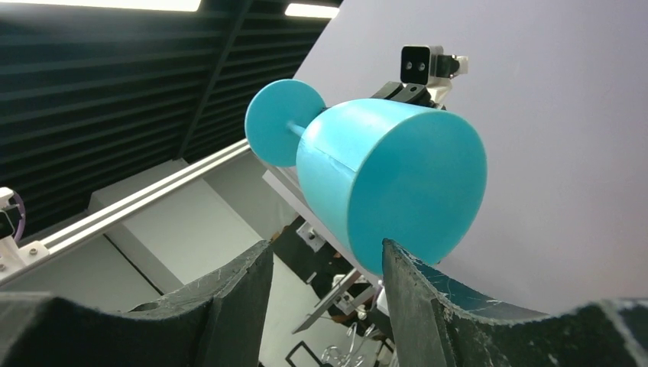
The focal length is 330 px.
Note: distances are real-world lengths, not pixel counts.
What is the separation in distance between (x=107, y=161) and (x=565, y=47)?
9.394 feet

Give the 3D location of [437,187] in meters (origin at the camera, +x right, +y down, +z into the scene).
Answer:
(0.052, 0.000, 0.161)

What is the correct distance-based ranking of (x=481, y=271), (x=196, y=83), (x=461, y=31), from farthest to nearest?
(x=196, y=83)
(x=481, y=271)
(x=461, y=31)

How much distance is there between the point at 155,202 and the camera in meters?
0.667

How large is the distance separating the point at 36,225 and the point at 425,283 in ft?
10.574

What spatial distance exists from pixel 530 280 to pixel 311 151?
795mm

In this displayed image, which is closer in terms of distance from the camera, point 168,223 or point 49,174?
point 49,174

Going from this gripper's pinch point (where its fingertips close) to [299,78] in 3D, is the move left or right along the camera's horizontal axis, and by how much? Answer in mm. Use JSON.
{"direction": "left", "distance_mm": 74}

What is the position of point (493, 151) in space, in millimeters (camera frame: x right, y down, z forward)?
(335, -76, 679)

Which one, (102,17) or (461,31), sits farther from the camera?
(102,17)

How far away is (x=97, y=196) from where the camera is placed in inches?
104.99

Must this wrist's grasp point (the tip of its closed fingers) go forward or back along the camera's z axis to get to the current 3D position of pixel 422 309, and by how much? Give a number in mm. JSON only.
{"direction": "back", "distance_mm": 64}

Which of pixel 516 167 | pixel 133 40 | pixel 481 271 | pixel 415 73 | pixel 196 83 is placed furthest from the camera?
pixel 196 83

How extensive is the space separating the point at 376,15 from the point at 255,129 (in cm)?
52.7

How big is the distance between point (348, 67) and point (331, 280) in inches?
36.19

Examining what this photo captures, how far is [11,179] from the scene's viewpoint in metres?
1.965

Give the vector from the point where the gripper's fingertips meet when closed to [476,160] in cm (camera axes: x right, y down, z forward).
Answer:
(7.2, -3.9, 1.0)

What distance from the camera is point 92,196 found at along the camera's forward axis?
2657mm

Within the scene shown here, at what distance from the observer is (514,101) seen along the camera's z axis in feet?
2.050

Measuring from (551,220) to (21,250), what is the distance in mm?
945

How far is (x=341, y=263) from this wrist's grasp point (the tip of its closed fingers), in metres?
1.280

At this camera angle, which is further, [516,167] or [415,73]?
[516,167]

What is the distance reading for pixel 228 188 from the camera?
3480 millimetres

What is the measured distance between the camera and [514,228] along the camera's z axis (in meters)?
0.728

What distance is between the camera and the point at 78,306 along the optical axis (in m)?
0.039

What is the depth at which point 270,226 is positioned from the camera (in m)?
3.486

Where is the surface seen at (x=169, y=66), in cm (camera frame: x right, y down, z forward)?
(-110.6, -83.2, 226.2)
